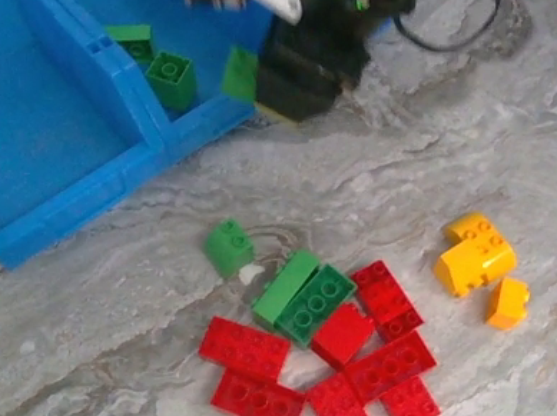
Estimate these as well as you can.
(1) The green plastic brick near (330, 288) — depth?
Solution: roughly 45.1cm
(2) More than 4cm wide: is that true of the green plastic brick near (330, 288)?
Solution: no
(3) the depth at the small green brick near (136, 37)?
Solution: roughly 52.9cm
(4) At what distance from the camera does the blue bin near (22, 115) appear?
Solution: roughly 52.0cm
